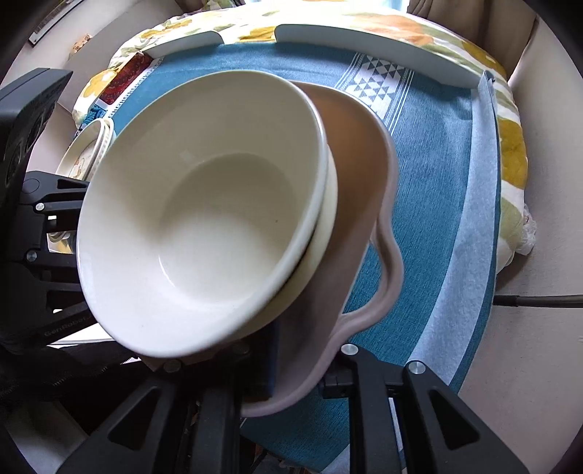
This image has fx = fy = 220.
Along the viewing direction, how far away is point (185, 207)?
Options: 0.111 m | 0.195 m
0.111 m

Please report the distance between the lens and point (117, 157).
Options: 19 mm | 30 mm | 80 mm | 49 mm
80 mm

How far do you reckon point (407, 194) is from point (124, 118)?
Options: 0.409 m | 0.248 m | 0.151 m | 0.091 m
0.409 m

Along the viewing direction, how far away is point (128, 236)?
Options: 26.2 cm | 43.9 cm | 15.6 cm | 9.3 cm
9.3 cm

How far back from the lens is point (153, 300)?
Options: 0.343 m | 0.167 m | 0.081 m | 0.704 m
0.081 m

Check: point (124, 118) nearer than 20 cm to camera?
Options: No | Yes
No

